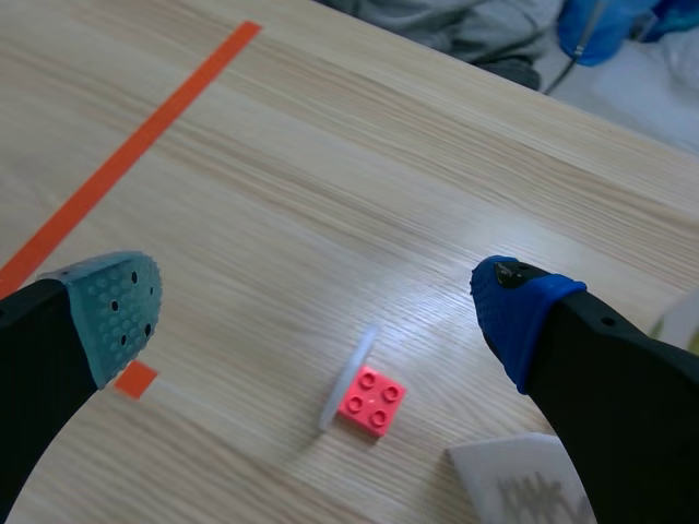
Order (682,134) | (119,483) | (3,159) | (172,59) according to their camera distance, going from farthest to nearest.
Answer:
(682,134), (172,59), (3,159), (119,483)

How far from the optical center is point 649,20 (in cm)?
133.4

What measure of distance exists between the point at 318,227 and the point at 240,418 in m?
0.146

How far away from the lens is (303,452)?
26.1 cm

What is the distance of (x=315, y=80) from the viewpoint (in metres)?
0.397

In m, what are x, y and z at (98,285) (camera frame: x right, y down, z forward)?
(-0.057, 0.006, 0.093)

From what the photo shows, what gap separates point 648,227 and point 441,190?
185 millimetres

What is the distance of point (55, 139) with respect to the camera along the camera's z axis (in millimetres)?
338

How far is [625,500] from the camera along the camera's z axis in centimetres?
7.1

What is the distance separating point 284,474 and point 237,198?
20.0cm

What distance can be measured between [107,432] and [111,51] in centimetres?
33.1

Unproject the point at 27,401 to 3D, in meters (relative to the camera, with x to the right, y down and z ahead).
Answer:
(-0.060, 0.026, 0.077)

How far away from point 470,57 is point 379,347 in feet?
1.204

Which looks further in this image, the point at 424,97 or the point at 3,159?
the point at 424,97

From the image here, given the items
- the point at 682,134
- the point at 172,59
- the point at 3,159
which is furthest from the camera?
the point at 682,134

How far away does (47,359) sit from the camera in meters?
0.081

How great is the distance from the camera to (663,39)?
1.433 meters

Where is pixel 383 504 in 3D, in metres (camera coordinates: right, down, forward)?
(0.017, 0.147, 0.254)

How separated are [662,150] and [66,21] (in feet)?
1.916

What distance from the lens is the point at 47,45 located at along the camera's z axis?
1.247ft

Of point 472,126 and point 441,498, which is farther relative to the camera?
point 472,126

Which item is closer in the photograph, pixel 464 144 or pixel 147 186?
pixel 147 186

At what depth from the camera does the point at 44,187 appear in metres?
0.319
